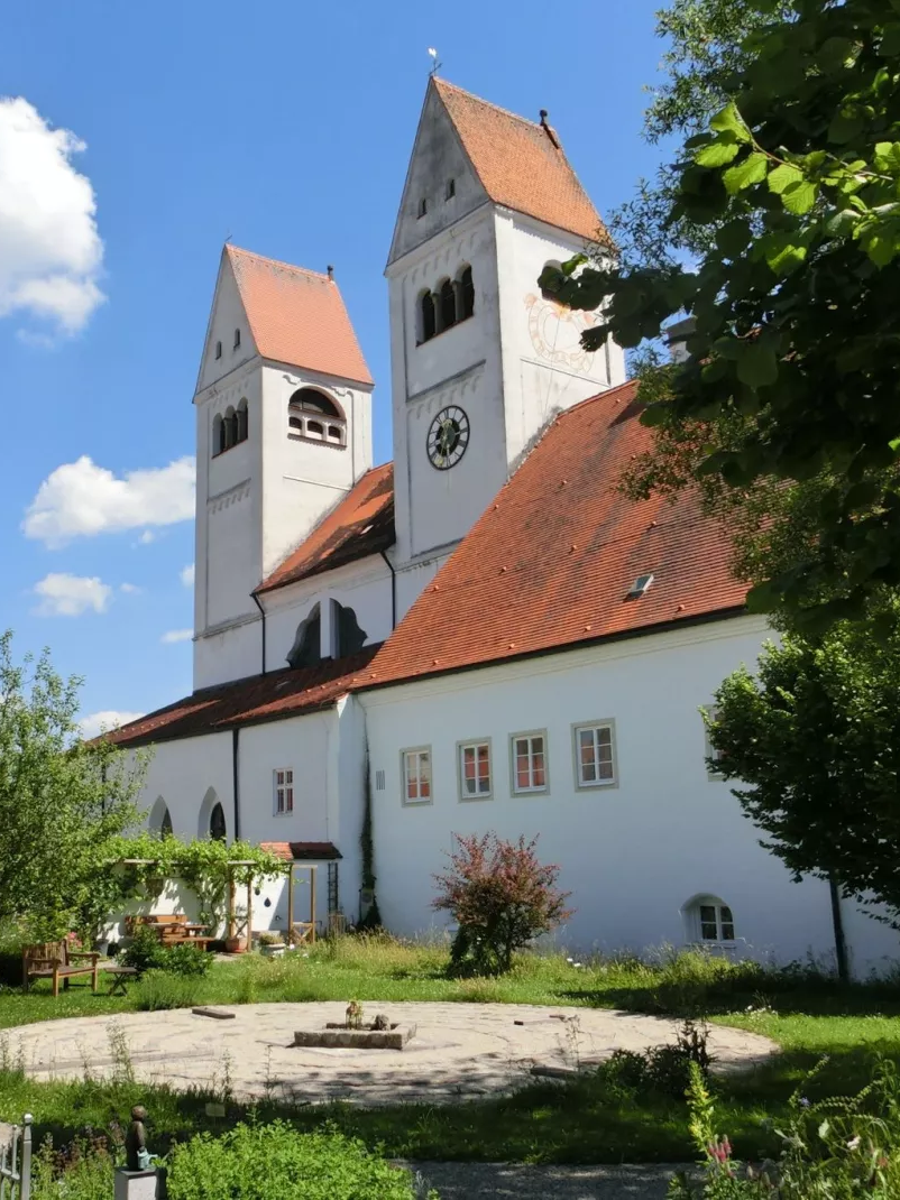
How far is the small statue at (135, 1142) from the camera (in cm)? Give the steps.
Opposite edges: (136, 1104), (138, 1171)
Actual size ≈ 26.1 cm
Size in the image = sqrt((138 - 136)^2 + (1171 - 1104)^2) = 67 px
Focal length ≈ 1200 px
Depth = focal length * actual size / size in the image = 1200 * 26.1 / 67 = 467.5 cm
